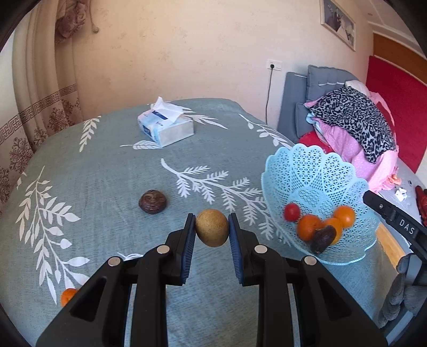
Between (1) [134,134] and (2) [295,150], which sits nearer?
(2) [295,150]

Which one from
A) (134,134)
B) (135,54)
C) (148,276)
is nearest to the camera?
(148,276)

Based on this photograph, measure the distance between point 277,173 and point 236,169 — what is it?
0.266 ft

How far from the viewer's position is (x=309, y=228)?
17.6cm

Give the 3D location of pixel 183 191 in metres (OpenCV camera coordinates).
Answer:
(-0.044, 0.024, 0.258)

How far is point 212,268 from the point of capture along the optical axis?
0.560 ft

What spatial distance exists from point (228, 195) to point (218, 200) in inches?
0.75

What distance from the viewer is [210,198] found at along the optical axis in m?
0.25

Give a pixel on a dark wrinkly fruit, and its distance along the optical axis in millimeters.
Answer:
[153,201], 217 millimeters

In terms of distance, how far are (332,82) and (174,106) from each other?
1.71 meters

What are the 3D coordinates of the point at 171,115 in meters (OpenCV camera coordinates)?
(-0.091, -0.138, 0.346)

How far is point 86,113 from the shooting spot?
0.82 meters

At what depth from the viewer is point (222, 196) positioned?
256 millimetres

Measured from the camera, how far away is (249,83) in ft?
3.85

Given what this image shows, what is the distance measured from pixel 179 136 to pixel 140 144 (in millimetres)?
97

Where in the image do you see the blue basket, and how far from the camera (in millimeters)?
[318,170], 265 millimeters

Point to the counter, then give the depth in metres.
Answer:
(107, 173), 0.278 metres

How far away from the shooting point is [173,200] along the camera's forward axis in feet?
0.80

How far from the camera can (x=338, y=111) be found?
1019 mm

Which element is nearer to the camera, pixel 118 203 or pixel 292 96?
pixel 118 203
